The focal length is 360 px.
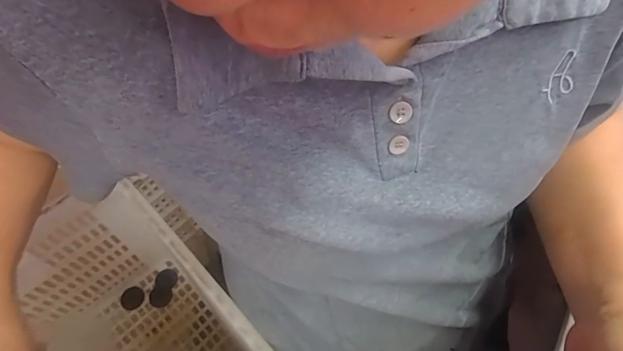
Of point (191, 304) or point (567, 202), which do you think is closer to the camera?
point (567, 202)

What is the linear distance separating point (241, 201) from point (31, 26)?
124 mm

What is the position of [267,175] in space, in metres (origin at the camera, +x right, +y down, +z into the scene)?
(-0.025, 0.000, 0.201)

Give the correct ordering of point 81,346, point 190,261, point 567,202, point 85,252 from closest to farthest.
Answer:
point 567,202
point 190,261
point 85,252
point 81,346

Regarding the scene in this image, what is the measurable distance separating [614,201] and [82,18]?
1.204ft

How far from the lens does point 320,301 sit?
1.080 ft

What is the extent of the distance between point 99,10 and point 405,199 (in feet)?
0.612

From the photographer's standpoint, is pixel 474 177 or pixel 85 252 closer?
pixel 474 177

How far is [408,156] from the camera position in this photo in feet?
0.743

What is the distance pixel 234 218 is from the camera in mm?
221

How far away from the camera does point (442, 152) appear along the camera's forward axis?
231 mm

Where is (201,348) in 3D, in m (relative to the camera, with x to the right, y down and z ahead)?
(-0.202, 0.319, 0.658)

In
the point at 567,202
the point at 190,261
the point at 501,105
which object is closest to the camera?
the point at 501,105

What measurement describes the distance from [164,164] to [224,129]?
4.3cm

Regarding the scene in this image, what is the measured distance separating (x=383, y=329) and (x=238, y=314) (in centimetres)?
17.0

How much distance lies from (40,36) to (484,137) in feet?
0.799

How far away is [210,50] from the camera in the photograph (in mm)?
163

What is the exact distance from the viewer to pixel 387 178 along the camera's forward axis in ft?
0.756

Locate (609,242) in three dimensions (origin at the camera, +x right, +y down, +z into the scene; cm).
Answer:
(21.7, 4.9, 26.1)

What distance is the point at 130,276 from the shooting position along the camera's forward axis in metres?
0.699

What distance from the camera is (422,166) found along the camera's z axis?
0.235 metres

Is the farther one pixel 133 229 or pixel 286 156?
pixel 133 229

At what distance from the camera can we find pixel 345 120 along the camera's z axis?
0.673ft
